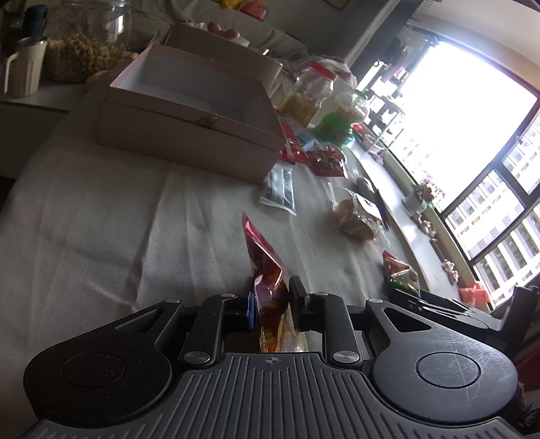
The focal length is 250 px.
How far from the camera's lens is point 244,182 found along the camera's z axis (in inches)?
11.42

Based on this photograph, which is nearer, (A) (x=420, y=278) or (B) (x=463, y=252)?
(A) (x=420, y=278)

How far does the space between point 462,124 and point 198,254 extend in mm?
3167

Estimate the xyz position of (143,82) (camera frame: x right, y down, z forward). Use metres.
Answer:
(-0.202, -0.224, 0.319)

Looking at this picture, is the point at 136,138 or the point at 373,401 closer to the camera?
the point at 373,401

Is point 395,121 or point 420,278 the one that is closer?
point 420,278

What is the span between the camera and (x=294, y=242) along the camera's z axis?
0.874 ft

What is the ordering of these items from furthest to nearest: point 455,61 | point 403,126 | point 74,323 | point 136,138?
point 403,126 → point 455,61 → point 136,138 → point 74,323

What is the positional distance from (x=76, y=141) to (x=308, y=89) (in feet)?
1.46

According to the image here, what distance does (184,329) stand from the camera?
8.6cm

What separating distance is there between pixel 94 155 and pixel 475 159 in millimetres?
3102

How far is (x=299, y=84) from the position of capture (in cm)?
47.8

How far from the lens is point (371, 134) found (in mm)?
3238

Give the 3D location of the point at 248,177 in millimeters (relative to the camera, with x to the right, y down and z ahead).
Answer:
(-25, -54, 291)

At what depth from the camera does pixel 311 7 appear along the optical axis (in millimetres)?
1622

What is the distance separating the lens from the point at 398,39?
1.96 meters

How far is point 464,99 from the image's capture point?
6.543 ft

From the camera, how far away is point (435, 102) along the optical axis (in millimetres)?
2351

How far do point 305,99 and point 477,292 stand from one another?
7.949ft

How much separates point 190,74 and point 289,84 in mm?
1336

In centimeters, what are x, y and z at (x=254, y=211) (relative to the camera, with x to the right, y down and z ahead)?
(-1.6, -1.2, 26.5)

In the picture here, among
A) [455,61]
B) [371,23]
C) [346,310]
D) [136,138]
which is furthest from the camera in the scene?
[455,61]

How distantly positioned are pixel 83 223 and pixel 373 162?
3.21m
